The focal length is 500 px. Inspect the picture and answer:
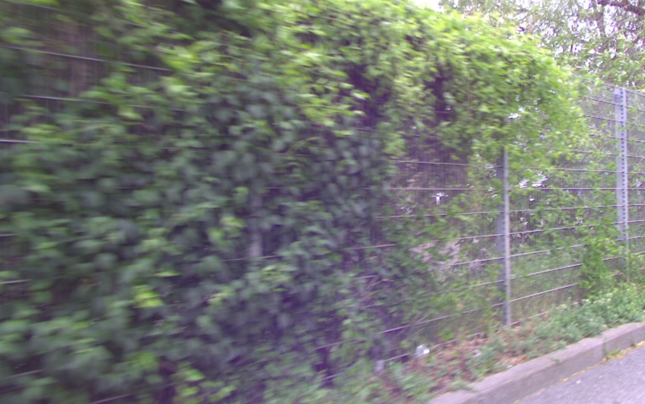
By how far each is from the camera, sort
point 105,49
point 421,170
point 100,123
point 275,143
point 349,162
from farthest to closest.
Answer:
1. point 421,170
2. point 349,162
3. point 275,143
4. point 105,49
5. point 100,123

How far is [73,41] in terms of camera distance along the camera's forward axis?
8.18ft

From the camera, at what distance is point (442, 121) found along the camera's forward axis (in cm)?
372

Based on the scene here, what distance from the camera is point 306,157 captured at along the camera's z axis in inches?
126

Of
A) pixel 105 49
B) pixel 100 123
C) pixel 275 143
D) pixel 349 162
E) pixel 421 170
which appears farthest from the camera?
pixel 421 170

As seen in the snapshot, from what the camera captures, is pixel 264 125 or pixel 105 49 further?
pixel 264 125

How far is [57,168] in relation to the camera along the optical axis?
2399 millimetres

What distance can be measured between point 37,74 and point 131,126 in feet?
1.62

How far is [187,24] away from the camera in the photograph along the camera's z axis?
2730 mm

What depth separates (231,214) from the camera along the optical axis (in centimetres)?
292

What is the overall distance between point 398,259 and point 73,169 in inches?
508

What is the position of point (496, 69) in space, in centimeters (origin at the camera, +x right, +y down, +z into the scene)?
(151, -111, 416)

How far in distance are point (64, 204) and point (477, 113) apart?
9.93 ft

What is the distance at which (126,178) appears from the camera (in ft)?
8.54

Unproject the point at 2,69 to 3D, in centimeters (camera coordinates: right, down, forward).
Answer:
(-142, -57, 234)

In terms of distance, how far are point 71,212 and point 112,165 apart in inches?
11.6

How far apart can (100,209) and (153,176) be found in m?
0.31

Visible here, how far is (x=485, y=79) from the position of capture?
3.90 m

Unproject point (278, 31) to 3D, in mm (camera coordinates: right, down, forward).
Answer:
(-229, -869, 2633)

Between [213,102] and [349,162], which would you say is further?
[349,162]

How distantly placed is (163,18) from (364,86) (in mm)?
1410

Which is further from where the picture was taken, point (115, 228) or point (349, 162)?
point (349, 162)

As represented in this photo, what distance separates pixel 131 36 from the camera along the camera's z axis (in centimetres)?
264
